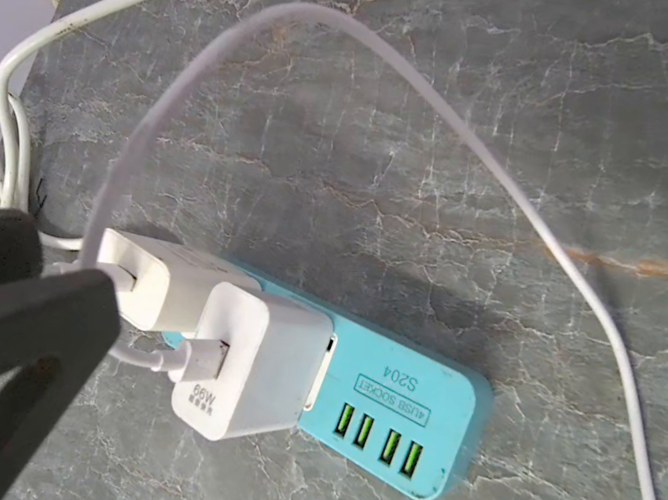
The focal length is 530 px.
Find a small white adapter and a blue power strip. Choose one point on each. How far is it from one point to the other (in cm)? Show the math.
Small white adapter: at (275, 336), depth ≈ 18.7 cm
Blue power strip: at (401, 408), depth ≈ 20.1 cm
Offset across the image ≈ 5.4 cm
Depth offset = 20.1 − 18.7 = 1.4 cm
Total distance = √(offset across the image² + depth offset²) = √(5.4² + 1.4²) = 5.6 cm
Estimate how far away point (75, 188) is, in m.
0.350
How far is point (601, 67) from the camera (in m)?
0.209
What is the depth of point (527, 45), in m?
0.224
